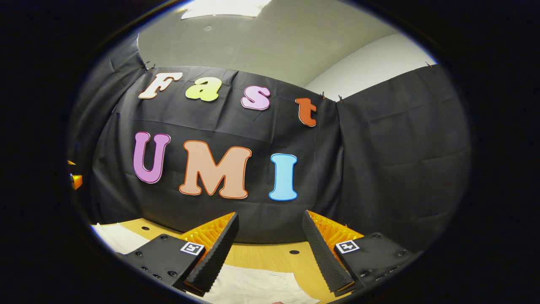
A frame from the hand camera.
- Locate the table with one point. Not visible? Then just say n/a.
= <261, 255>
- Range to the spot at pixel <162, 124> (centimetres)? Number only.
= 55.7
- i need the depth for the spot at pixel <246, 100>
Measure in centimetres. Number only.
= 77.6
